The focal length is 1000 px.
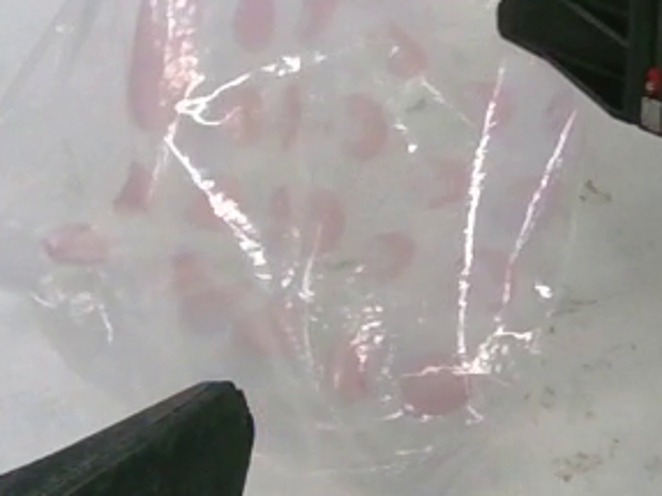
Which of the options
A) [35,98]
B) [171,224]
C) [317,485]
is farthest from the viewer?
[35,98]

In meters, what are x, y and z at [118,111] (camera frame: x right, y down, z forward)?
(-0.095, -0.063, 0.509)

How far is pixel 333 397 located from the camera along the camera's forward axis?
440 millimetres

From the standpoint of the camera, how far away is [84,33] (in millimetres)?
528

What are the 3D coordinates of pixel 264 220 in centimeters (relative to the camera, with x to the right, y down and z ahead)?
(-2.8, -1.2, 47.8)

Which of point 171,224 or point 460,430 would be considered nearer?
point 460,430

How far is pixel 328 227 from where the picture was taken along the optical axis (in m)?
0.475

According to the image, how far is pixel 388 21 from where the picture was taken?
0.515m

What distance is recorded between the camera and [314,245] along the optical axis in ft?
1.547

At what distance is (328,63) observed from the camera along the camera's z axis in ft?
1.668

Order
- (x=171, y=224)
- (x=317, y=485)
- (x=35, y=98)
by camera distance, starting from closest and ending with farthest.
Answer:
1. (x=317, y=485)
2. (x=171, y=224)
3. (x=35, y=98)

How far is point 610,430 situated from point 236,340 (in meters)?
0.168

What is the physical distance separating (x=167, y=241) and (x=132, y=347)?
0.168 feet

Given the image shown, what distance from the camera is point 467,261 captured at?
46.3 cm

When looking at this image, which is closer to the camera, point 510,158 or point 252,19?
point 510,158

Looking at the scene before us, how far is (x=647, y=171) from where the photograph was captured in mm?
475

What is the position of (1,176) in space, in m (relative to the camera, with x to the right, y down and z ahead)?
(-0.143, -0.031, 0.497)

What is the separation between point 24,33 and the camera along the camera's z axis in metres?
0.530

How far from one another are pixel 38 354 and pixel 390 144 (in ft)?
0.591

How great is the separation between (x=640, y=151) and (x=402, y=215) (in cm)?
12.3

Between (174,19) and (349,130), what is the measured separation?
10.3cm

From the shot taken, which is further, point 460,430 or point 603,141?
point 603,141

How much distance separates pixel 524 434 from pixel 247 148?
18.8cm
